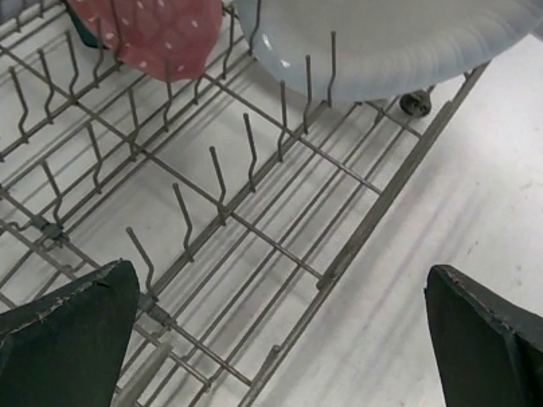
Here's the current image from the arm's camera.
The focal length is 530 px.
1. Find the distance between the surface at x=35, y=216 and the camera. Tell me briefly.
Approximately 18.3 inches.
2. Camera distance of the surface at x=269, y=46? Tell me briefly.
The depth is 21.2 inches.
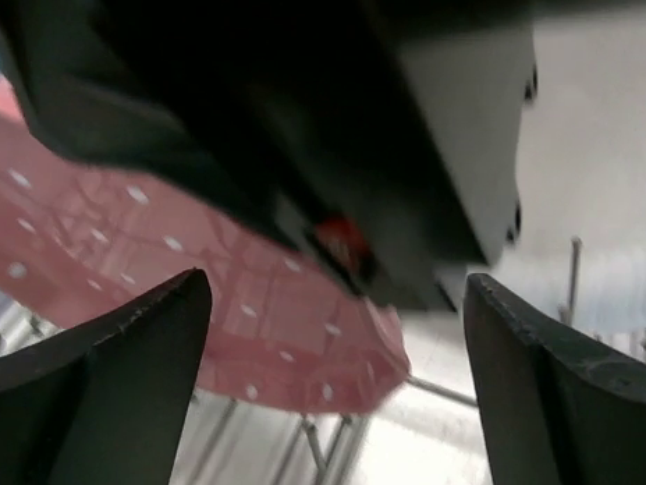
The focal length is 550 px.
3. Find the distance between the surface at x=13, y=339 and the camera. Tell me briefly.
Approximately 13.8 inches.
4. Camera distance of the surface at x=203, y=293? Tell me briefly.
The depth is 6.0 inches.
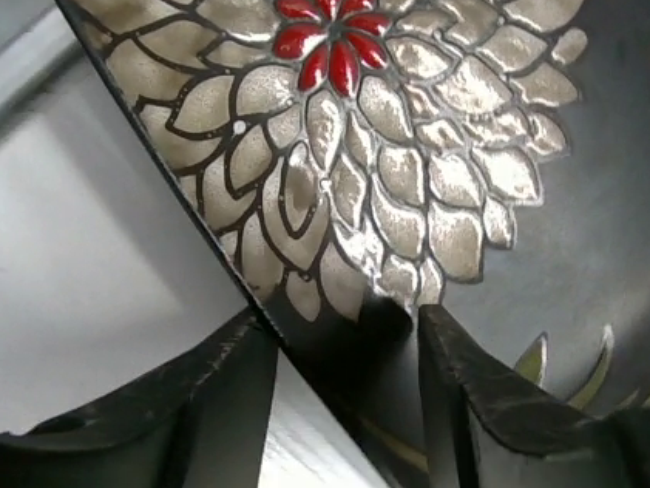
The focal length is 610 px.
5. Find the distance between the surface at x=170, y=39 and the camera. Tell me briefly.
Approximately 4.9 inches.
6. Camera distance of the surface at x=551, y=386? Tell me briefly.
The depth is 6.3 inches.
